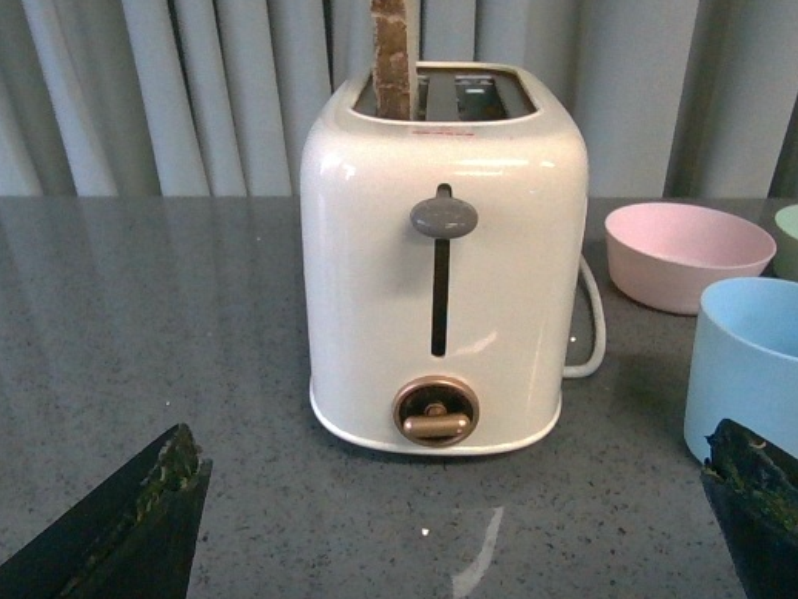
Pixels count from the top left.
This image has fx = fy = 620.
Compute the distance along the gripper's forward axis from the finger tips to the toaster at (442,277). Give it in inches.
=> 5.5
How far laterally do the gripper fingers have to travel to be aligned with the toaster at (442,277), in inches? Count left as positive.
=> -0.5
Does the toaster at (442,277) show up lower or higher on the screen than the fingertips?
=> higher
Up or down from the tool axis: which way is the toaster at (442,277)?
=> down
